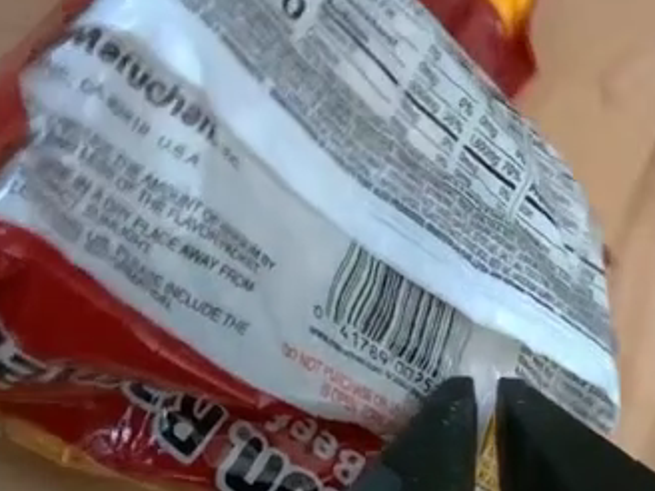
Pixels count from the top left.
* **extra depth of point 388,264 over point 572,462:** 0.033 m.
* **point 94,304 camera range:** 0.083 m.
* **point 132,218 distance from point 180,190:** 0.007 m.
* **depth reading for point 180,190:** 0.089 m.
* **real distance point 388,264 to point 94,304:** 0.043 m.
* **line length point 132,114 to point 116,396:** 0.039 m.
